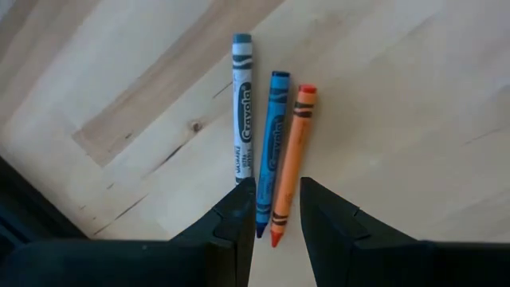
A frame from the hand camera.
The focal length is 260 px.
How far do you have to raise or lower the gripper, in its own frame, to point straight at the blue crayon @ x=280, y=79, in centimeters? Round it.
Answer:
4 cm up
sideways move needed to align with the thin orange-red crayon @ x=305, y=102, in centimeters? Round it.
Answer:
1 cm right
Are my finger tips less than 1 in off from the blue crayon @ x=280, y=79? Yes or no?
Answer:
no
